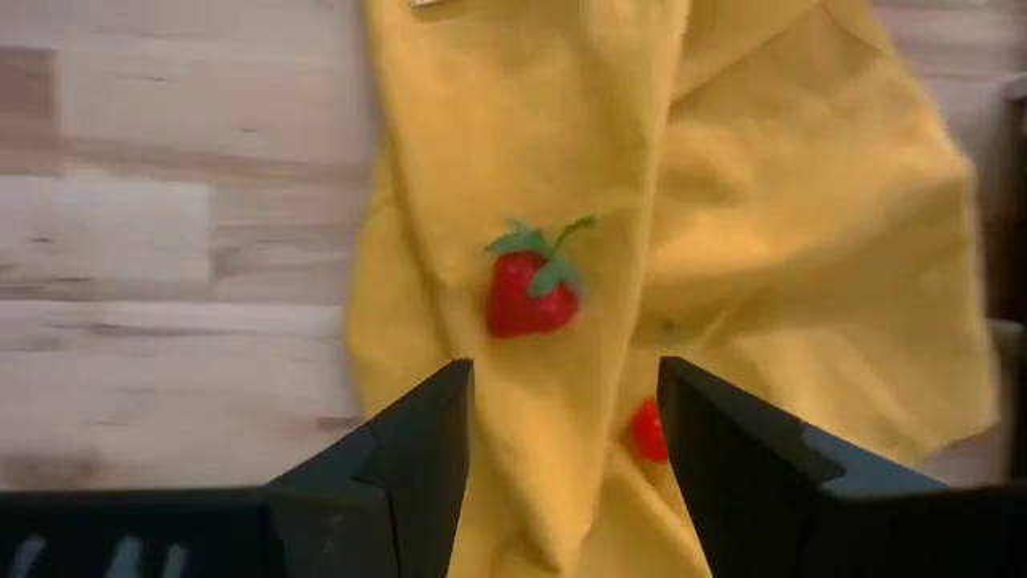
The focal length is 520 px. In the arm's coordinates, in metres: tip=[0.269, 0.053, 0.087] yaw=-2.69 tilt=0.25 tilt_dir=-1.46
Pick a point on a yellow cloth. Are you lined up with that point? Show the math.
Yellow cloth: pixel (718, 121)
Where the gripper would land: (538, 323)
Offset right in the picture ≈ 0.077 m
Offset up in the picture ≈ 0.074 m
Picture right, in the arm's axes = (cos(yaw), sin(yaw)) = (cos(-2.69), sin(-2.69)) = (-0.900, -0.436)
Picture up, in the arm's axes = (-sin(yaw), cos(yaw)) = (0.436, -0.900)
Move = offset right * picture right + offset up * picture up = 0.077 * (-0.900, -0.436) + 0.074 * (0.436, -0.900) = (-0.037, -0.100) m
Target = tip + move = (0.269, 0.053) + (-0.037, -0.100) = (0.232, -0.047) m
Length of the move = sqrt((-0.037)^2 + (-0.100)^2) = 0.107 m
Lined up (within 0.02 m)? 0.107 >= 0.02, so no
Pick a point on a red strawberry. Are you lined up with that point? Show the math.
Red strawberry: pixel (647, 427)
Where the gripper would land: (538, 323)
Offset right in the picture ≈ 0.045 m
Offset up in the picture ≈ -0.046 m
Picture right, in the arm's axes = (cos(yaw), sin(yaw)) = (cos(-2.69), sin(-2.69)) = (-0.900, -0.436)
Picture up, in the arm's axes = (-sin(yaw), cos(yaw)) = (0.436, -0.900)
Move = offset right * picture right + offset up * picture up = 0.045 * (-0.900, -0.436) + (-0.046) * (0.436, -0.900) = (-0.061, 0.022) m
Target = tip + move = (0.269, 0.053) + (-0.061, 0.022) = (0.208, 0.075) m
Length of the move = sqrt((-0.061)^2 + 0.022^2) = 0.065 m
Lined up (within 0.02 m)? 0.065 >= 0.02, so no
